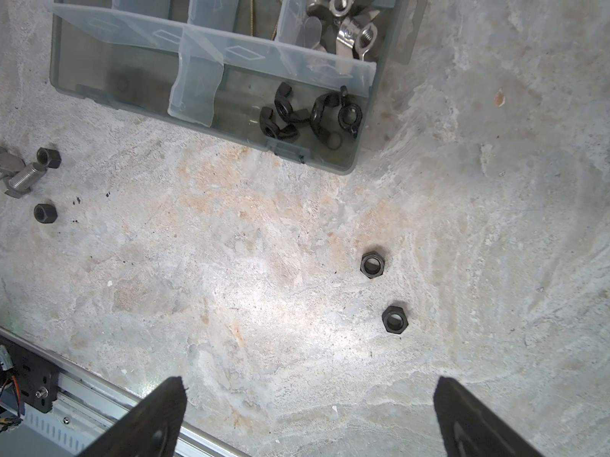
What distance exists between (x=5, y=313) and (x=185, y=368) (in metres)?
0.31

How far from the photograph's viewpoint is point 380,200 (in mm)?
235

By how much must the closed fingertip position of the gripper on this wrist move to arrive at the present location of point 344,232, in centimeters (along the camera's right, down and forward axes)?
(3.7, -5.2, 15.5)

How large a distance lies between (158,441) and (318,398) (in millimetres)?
228

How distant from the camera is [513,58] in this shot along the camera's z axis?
204mm

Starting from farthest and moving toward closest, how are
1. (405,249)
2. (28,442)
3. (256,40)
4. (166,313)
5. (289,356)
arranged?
(28,442)
(166,313)
(289,356)
(405,249)
(256,40)

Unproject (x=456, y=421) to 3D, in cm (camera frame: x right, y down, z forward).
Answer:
(4.6, 5.4, 7.3)

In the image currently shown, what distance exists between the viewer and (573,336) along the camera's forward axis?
20.4cm

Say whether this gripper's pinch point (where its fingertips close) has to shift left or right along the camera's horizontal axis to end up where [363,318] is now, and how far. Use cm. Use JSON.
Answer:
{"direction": "right", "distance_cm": 5.8}

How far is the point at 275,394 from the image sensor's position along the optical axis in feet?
0.91

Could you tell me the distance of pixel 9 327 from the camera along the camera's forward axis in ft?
1.24

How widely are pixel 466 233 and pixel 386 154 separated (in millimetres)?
94

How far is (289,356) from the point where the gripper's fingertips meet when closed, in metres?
0.19

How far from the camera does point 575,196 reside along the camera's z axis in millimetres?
199

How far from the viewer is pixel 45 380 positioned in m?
0.35

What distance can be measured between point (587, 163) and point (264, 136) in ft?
0.86

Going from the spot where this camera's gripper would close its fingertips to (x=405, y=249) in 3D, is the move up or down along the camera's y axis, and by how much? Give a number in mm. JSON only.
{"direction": "up", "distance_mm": 38}

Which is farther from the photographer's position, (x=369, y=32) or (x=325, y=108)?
(x=325, y=108)

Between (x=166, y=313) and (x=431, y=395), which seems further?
(x=166, y=313)

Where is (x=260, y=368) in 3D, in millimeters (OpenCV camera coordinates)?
(-49, 148, 278)

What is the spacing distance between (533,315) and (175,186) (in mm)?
362

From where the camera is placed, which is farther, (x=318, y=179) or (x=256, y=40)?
(x=318, y=179)

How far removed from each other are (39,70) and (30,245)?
20.6 centimetres

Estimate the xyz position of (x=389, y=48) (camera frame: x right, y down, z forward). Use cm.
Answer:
(5.7, -11.4, 18.3)

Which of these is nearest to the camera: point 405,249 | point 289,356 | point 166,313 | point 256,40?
point 256,40

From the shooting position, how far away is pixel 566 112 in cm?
19.7

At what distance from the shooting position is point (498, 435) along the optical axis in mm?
60
